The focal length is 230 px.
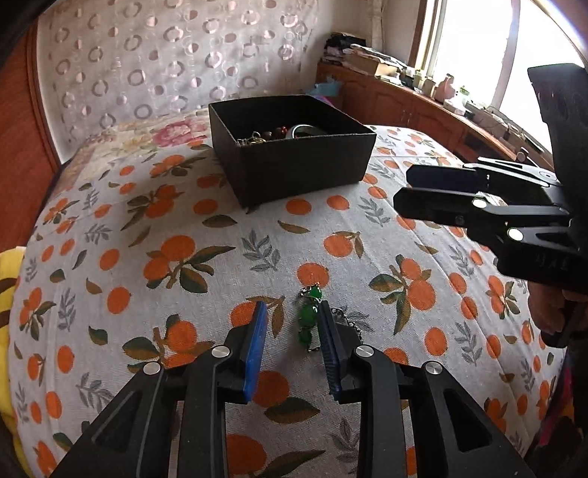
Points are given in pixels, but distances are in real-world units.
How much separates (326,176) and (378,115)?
1598mm

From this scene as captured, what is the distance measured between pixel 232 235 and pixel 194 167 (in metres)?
0.111

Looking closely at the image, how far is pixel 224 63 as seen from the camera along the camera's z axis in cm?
142.9

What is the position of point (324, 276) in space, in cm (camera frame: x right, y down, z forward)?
(2.0, 2.5, 15.0)

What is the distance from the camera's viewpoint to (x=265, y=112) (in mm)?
242

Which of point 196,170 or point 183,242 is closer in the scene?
point 183,242

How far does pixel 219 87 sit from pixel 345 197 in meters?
1.973

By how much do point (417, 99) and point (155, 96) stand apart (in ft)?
6.270

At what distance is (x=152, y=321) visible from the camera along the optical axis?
11.5 cm

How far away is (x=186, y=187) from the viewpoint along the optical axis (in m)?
0.198

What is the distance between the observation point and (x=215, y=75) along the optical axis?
1479 millimetres

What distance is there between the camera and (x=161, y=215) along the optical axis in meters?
0.173

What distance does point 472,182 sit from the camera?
120 mm

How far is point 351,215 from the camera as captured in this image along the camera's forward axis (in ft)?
0.628

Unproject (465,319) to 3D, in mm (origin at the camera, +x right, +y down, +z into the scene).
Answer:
(133, 60, 133)

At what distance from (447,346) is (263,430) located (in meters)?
0.127

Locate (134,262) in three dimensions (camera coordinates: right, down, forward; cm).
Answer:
(-11.7, 1.6, 14.0)

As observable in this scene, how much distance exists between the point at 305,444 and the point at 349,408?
3.1cm

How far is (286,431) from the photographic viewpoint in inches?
3.37

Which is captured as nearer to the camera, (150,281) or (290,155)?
(150,281)

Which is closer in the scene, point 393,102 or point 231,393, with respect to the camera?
point 231,393

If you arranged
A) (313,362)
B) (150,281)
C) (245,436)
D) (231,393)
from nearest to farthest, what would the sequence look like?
(231,393)
(245,436)
(313,362)
(150,281)

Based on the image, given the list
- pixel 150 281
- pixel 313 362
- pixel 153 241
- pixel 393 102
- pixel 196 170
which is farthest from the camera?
pixel 393 102
